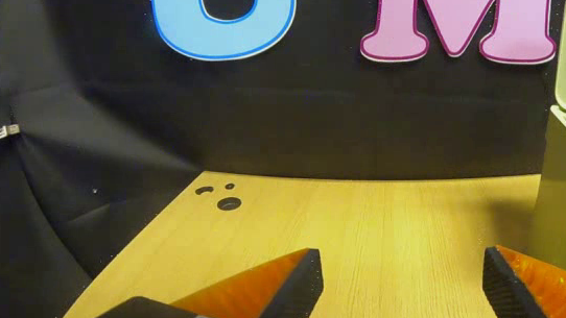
the spot at pixel 345,157 to the spot at pixel 287,252 depth separation (cm): 10.6
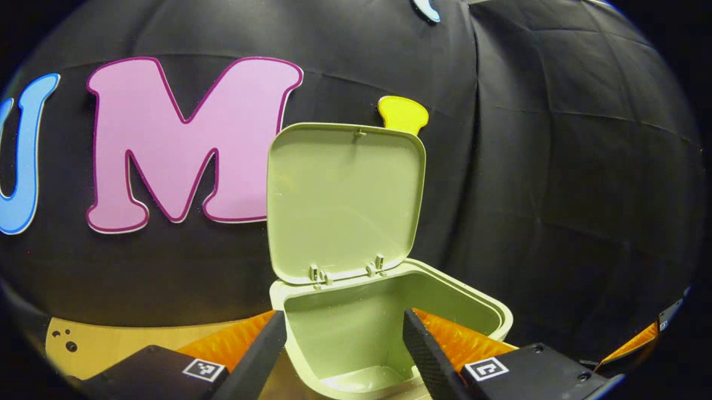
the spot at pixel 445,214 to the spot at pixel 217,236 depth separation (cm): 41.0
